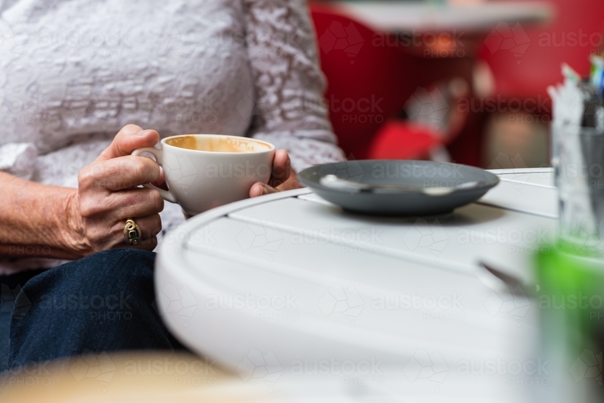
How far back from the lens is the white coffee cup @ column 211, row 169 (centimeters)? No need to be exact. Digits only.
79
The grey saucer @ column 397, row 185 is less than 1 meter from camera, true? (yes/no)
Yes
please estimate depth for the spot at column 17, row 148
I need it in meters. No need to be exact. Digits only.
1.00
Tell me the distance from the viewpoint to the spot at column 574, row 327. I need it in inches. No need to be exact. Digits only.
18
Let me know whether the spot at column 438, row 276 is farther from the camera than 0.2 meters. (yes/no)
Yes
